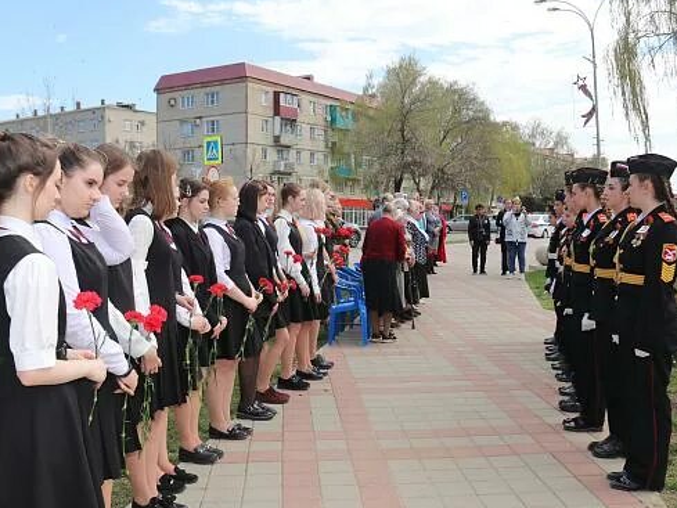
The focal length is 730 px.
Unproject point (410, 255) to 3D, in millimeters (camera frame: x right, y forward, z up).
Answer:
(1086, 11040, -19)

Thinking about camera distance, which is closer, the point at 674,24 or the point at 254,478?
the point at 254,478

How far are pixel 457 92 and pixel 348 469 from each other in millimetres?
47756

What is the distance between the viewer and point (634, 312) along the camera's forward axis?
466 centimetres

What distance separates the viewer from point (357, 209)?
6784 centimetres

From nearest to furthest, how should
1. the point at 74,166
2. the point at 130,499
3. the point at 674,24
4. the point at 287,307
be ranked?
the point at 74,166, the point at 130,499, the point at 287,307, the point at 674,24

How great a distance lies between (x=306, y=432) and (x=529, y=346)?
15.1 feet

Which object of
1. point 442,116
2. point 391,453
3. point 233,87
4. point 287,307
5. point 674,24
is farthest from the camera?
point 233,87

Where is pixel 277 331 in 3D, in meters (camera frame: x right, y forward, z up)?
(-0.54, 6.52, -0.69)

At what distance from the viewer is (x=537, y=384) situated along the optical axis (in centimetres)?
754

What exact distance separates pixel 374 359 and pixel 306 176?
2481 inches

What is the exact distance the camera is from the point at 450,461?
5.21m

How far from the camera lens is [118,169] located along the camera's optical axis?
145 inches

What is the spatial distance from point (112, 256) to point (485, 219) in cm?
1716

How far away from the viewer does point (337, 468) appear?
502 cm

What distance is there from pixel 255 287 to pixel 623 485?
9.89ft

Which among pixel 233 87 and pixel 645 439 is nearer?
pixel 645 439

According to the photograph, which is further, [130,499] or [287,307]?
[287,307]

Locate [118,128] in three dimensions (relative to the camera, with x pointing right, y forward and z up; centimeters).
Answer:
(-2380, 7848, 1363)

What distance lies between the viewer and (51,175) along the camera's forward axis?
2.70 metres

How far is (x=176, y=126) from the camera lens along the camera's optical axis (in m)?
68.1

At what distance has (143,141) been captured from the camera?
255 feet

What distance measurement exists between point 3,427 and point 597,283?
422 centimetres
